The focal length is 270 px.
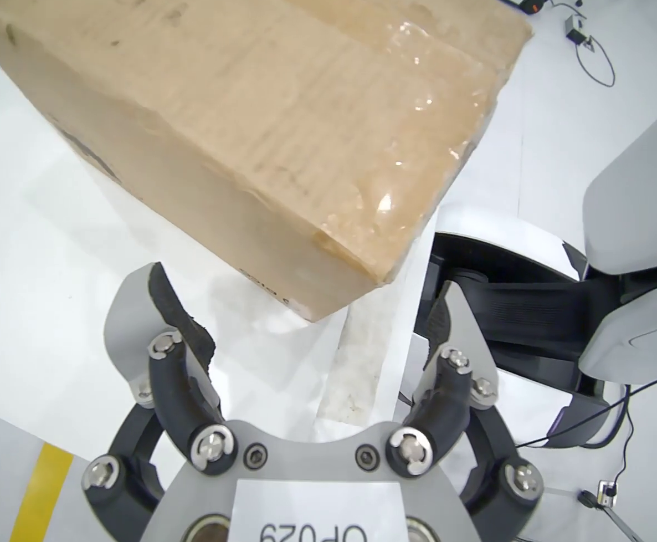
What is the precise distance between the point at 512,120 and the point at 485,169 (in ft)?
1.408

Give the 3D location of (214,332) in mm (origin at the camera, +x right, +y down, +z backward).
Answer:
(-102, 55, -229)

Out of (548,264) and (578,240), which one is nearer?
(548,264)

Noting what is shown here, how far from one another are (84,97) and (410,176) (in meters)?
0.155

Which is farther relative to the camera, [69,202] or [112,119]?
[69,202]

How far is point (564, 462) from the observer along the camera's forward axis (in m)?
1.032

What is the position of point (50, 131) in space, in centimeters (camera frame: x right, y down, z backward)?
(-29.2, -14.7, -23.9)

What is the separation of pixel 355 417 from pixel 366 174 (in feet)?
0.717

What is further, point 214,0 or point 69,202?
point 69,202

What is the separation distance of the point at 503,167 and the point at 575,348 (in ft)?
3.477

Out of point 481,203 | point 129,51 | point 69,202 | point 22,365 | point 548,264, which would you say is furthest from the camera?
point 481,203

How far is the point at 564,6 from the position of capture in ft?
6.608

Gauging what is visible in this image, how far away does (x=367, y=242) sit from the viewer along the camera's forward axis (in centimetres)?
10.2

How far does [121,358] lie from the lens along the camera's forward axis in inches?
2.51

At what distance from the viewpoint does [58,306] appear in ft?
0.668

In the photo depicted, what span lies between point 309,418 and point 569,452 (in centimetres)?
143.7

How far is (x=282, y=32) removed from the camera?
0.113m

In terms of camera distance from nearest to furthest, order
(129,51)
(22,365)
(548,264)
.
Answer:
(129,51) < (22,365) < (548,264)

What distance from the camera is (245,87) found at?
10.4cm

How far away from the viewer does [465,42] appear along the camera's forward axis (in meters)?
0.133

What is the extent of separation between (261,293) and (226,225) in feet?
0.360

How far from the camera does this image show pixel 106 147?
5.99 inches

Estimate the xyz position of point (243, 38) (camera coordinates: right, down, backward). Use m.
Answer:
(-0.037, -0.102, -0.109)
